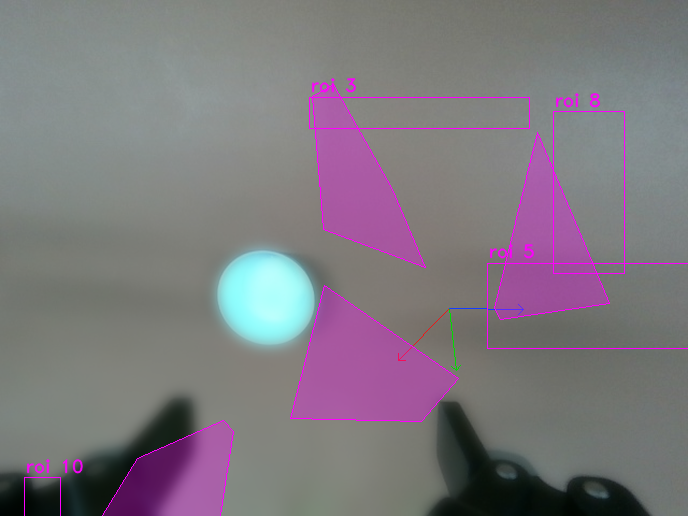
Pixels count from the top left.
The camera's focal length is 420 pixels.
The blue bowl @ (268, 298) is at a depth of 546mm.
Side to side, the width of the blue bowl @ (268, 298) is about 121mm.
